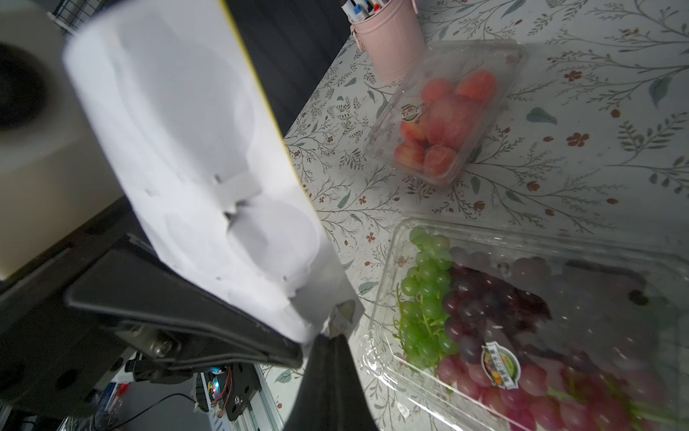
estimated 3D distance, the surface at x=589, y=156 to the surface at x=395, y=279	9 inches
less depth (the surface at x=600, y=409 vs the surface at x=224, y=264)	the surface at x=224, y=264
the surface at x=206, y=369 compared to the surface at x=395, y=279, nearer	the surface at x=206, y=369
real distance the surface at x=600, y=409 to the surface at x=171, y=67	10 inches
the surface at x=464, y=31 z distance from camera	15 inches
